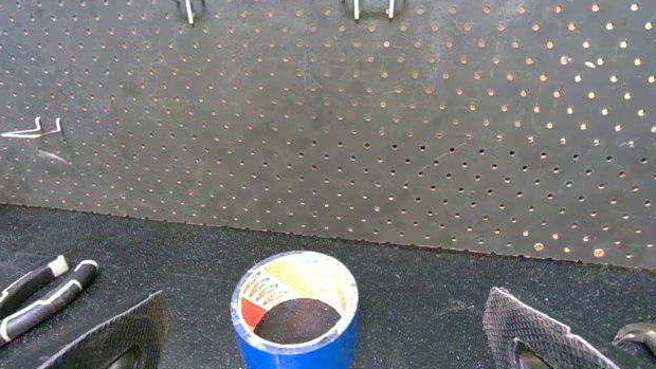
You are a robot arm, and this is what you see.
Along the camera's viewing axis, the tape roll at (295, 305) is 0.296 m out.
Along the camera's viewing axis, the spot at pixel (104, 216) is 0.429 m out.
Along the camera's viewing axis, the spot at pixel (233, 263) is 0.347 m out.
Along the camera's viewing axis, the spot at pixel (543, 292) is 0.302 m out.
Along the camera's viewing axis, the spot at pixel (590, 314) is 0.279 m out.
